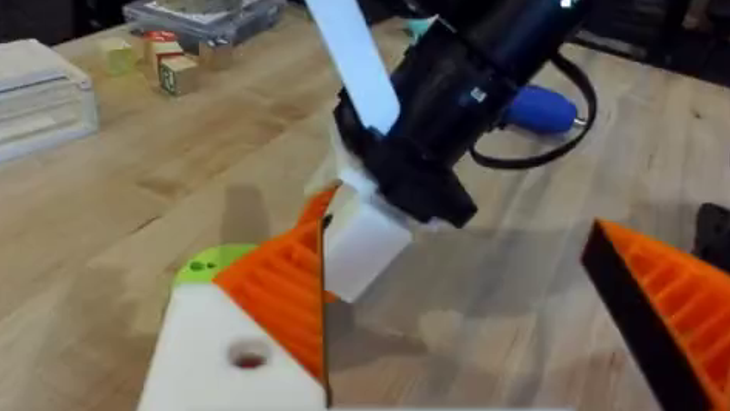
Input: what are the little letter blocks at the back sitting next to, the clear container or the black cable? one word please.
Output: container
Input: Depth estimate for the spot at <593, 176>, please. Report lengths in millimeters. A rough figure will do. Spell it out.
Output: Five hundred eighty-two millimetres.
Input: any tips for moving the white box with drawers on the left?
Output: keep it level and hold it by the body so the drawers don't slide open.
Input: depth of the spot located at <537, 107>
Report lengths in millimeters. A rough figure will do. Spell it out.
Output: Six hundred twenty-four millimetres.
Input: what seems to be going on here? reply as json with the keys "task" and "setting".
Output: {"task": "robot grippers working close together over a table", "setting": "wooden tabletop"}
